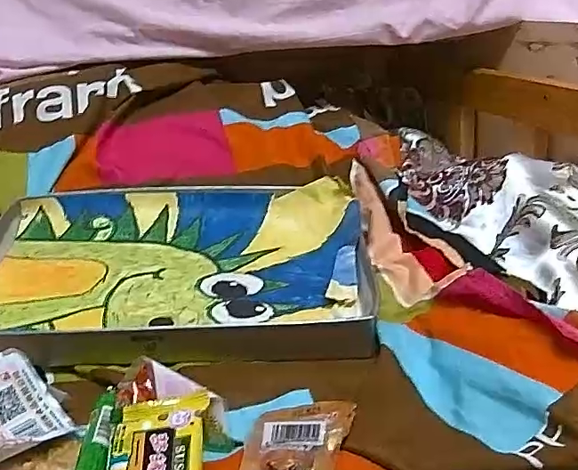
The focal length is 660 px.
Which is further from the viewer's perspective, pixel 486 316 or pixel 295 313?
pixel 295 313

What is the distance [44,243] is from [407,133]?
0.48m

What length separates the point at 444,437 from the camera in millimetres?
351

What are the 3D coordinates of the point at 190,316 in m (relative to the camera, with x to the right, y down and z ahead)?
(-0.079, 0.065, 0.529)

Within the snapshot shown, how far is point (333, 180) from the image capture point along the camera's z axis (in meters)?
0.67

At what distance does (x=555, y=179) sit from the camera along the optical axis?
1.815 ft

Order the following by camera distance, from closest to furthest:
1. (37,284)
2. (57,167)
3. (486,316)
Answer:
(486,316) < (37,284) < (57,167)

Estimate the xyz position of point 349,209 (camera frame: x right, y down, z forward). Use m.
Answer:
(0.057, -0.025, 0.635)

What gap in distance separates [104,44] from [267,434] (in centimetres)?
66.3

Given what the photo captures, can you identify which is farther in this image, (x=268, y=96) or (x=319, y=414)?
(x=268, y=96)

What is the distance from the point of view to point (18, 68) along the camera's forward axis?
828mm

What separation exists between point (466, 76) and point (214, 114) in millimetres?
346

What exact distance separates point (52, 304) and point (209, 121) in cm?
30.3

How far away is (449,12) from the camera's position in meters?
0.79

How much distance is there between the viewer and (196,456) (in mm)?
299

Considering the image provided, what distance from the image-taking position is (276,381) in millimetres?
435

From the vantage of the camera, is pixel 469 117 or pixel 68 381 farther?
pixel 469 117

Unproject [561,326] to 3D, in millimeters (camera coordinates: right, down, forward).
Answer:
(155, 44, 353)

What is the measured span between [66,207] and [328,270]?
28.6cm

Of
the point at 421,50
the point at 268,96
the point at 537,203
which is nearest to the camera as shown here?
the point at 537,203

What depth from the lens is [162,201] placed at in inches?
26.69

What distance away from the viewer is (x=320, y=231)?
0.64 meters

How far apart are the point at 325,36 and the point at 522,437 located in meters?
0.62
